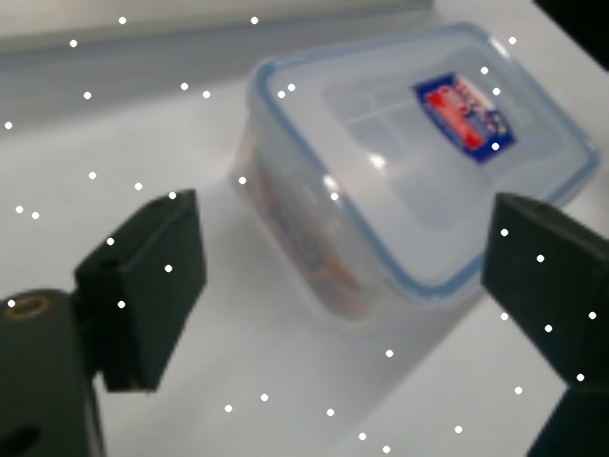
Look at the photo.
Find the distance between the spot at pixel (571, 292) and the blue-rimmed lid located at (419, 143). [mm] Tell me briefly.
Roughly 112mm.
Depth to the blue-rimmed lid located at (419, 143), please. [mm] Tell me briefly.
179mm.
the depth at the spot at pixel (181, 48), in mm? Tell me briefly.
Somewhere near 254mm.
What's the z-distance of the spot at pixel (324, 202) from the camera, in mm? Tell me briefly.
Roughly 158mm from the viewpoint.
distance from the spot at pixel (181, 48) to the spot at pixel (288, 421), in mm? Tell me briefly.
Around 219mm, point to point.
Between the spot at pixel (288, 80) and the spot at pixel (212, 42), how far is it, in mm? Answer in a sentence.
The distance is about 122mm.
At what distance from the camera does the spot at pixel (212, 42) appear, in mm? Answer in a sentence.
The depth is 267mm.
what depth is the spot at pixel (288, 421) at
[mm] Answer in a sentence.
I'd estimate 169mm.
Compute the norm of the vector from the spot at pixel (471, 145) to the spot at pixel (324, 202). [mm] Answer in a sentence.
That's roughly 83mm.
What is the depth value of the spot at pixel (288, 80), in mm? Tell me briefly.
About 173mm.
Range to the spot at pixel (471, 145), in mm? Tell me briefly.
Looks like 191mm.
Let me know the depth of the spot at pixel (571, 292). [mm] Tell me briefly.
Approximately 78mm.
